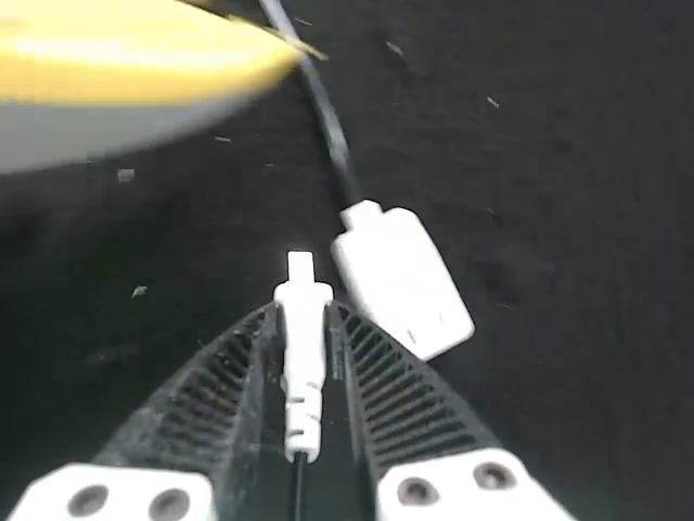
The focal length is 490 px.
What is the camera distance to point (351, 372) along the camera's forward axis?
10.5cm

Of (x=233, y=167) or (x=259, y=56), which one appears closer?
(x=259, y=56)

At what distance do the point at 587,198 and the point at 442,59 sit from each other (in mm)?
79

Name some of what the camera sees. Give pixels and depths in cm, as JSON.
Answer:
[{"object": "white outlet socket", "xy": [401, 280], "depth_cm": 16.0}, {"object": "white two-prong plug", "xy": [300, 364], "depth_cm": 11.6}]

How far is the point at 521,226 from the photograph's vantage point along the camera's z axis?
0.190m

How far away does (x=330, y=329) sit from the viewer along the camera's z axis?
118 mm

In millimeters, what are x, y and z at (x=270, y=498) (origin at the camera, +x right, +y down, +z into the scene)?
(-23, 80, 161)

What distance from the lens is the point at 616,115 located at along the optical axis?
0.664 feet

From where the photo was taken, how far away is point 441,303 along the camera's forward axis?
0.160 meters

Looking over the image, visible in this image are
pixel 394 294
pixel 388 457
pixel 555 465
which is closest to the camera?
pixel 388 457

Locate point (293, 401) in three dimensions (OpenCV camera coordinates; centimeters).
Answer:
(-1.1, 3.5, 11.5)

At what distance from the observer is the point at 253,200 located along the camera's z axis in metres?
0.174

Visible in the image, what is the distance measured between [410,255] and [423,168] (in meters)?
0.041

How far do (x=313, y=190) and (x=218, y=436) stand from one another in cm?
10.9

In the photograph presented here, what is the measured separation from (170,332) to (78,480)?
93mm

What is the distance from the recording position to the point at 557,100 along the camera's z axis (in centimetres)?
19.9

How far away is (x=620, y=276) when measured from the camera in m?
0.194

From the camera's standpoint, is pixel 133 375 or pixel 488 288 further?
pixel 488 288
